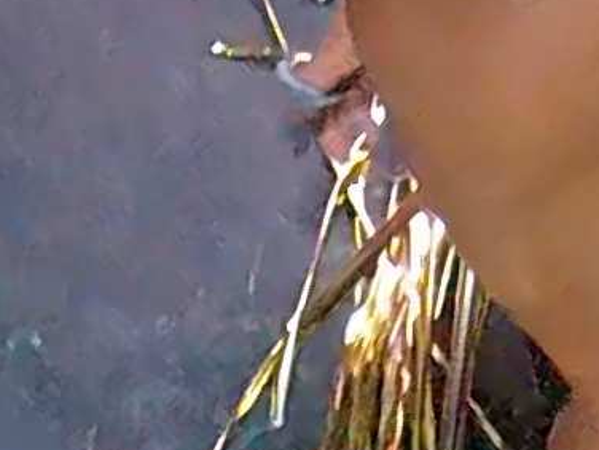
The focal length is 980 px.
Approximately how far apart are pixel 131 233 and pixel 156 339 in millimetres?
81

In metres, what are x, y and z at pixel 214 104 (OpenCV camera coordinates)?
(-0.067, -0.095, 0.771)

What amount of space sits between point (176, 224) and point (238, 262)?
0.06 metres

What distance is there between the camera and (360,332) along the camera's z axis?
66.6cm

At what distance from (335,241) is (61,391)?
0.696 ft

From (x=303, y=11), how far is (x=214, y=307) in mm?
285

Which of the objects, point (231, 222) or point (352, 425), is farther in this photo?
point (231, 222)

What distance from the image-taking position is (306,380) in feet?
2.13

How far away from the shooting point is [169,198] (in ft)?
2.38

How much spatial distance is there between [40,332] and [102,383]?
0.182 feet

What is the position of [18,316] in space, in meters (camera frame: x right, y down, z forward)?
(-0.188, 0.061, 0.659)

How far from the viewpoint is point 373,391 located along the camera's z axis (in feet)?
2.11

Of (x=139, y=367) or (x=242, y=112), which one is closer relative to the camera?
(x=139, y=367)

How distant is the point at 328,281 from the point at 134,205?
0.502ft

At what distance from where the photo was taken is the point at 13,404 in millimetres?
630

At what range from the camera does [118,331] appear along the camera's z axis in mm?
667

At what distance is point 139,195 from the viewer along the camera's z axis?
28.52 inches

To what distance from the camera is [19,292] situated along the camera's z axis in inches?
26.28

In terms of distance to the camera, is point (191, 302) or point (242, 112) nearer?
point (191, 302)

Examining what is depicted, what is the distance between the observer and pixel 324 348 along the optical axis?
0.66 metres

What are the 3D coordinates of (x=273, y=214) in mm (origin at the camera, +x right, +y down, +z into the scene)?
(-19, -8, 713)
